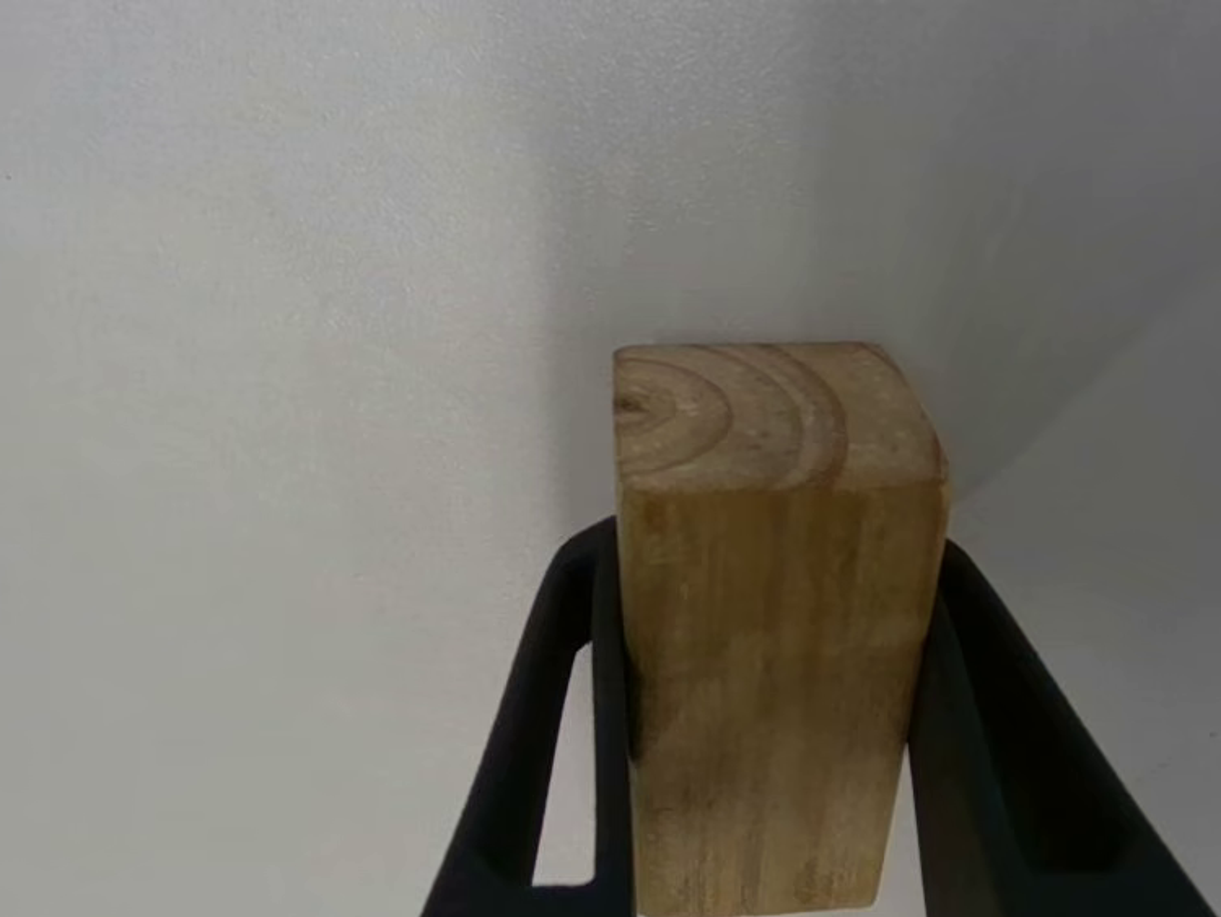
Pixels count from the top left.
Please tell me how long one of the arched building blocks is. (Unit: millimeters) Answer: 63
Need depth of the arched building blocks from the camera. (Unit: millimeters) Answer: 96
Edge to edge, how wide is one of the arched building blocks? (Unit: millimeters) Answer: 28
